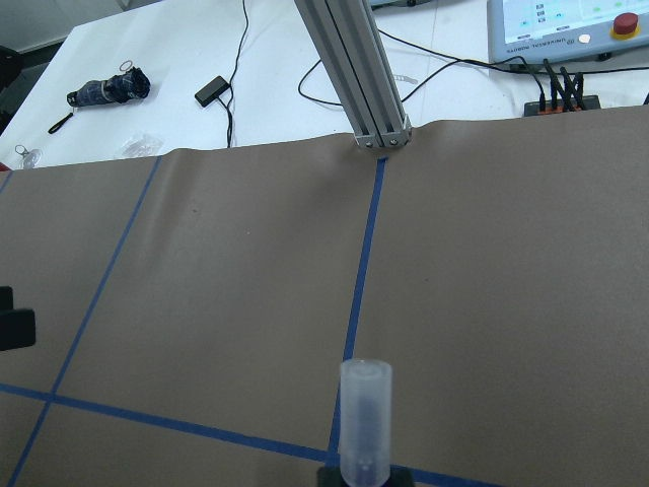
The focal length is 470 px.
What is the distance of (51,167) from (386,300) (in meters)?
0.75

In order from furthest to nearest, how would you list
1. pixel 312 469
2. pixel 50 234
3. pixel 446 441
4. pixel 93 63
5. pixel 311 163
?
pixel 93 63 → pixel 50 234 → pixel 311 163 → pixel 312 469 → pixel 446 441

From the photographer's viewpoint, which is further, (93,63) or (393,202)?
(93,63)

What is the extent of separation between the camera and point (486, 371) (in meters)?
0.43

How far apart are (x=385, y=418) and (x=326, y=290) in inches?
14.93

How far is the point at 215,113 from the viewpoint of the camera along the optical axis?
3.201 ft

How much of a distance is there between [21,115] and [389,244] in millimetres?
1278

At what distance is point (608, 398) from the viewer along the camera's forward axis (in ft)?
1.26

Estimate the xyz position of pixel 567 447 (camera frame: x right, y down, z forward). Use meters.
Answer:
(0.196, 0.167, 0.377)

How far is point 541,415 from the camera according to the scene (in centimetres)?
39.5

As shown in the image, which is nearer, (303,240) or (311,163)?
(303,240)

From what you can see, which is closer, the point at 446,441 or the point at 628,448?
the point at 628,448

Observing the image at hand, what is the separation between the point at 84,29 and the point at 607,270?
1.60 m

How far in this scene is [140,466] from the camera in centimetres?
51.2

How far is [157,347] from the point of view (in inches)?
23.11

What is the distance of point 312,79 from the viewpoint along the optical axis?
0.91 m

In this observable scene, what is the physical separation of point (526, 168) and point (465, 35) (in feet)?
1.33

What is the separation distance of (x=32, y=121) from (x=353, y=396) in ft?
4.71

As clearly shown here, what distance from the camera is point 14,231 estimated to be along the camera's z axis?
2.766 feet

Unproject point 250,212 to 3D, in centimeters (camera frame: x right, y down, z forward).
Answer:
(-10.1, -4.0, 64.4)

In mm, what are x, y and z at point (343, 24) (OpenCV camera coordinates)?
(18, -215, 462)

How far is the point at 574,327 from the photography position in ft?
1.38

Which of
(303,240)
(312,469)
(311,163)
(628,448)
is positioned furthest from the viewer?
(311,163)
